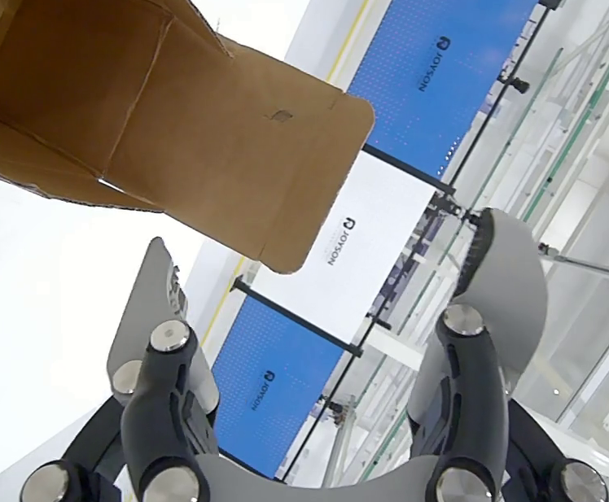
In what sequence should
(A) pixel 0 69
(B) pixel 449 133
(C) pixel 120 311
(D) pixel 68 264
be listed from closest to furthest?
(A) pixel 0 69, (D) pixel 68 264, (C) pixel 120 311, (B) pixel 449 133

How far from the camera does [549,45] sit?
3798mm

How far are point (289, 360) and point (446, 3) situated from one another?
2.588 metres

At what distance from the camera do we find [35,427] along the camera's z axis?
1.282ft

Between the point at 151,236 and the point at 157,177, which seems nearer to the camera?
the point at 157,177

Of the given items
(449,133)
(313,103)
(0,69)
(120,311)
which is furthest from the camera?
(449,133)

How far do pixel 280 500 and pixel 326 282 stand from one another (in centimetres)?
275.8

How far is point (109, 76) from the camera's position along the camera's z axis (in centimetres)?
17.2

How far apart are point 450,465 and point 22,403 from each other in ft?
1.355

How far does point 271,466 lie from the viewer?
3.126 meters

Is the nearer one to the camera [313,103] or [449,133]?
[313,103]

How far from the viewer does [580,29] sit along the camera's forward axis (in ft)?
12.054

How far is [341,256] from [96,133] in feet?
8.444

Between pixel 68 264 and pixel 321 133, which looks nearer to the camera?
pixel 321 133

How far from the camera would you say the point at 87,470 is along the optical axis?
8.2 cm

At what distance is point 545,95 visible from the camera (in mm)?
3908

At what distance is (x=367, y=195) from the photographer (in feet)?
8.481

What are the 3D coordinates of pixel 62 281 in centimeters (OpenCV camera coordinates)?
(-19.5, 2.5, 32.4)

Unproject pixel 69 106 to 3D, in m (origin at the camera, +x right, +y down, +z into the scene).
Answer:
(-0.107, -0.064, 0.177)

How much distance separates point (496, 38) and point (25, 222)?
2.558 meters

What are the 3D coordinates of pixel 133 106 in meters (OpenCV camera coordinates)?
(-0.076, -0.062, 0.171)

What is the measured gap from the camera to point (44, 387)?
0.374 metres

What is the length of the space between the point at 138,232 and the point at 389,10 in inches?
96.13
